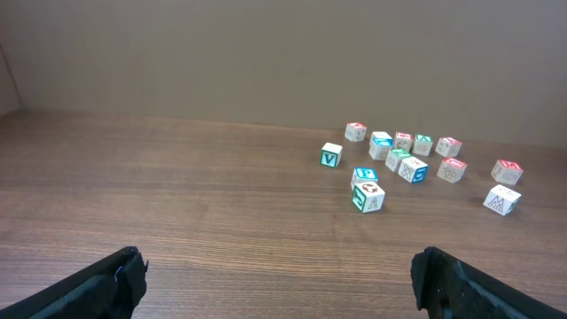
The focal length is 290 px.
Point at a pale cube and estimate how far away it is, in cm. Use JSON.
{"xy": [507, 171], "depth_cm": 48.3}
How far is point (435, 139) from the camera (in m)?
0.627
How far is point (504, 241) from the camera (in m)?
0.364
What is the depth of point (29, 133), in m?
0.515
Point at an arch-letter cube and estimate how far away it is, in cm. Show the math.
Position in the image: (368, 194)
Edge pixels: (352, 197), (384, 197)
Size in pixels = 384 − 352 = 32 px
Physical size ≈ 4.3 cm
Depth = focal length × physical size / size in pixels = 290 × 4.3 / 32 = 39.0 cm
